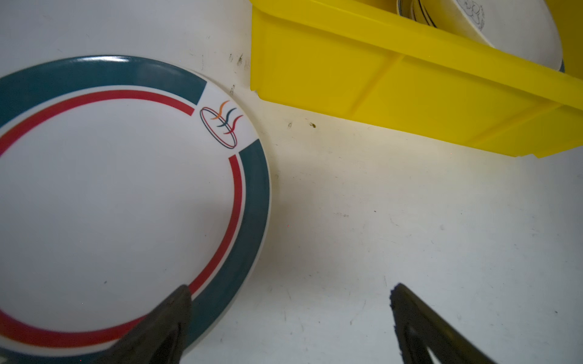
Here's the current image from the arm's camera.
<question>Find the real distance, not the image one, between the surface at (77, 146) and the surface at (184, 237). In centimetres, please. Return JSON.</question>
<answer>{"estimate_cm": 9.4}</answer>
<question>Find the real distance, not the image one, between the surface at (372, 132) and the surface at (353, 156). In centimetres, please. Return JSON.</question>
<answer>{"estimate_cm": 4.0}</answer>
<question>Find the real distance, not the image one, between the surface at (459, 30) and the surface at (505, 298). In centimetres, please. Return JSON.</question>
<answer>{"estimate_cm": 22.5}</answer>
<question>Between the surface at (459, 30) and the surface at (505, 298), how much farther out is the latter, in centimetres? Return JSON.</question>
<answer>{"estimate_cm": 2.6}</answer>
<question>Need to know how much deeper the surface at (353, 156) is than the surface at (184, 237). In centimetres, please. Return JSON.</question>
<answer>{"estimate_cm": 6.1}</answer>
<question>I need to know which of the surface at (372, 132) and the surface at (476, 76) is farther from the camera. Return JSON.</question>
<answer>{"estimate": "surface at (372, 132)"}</answer>
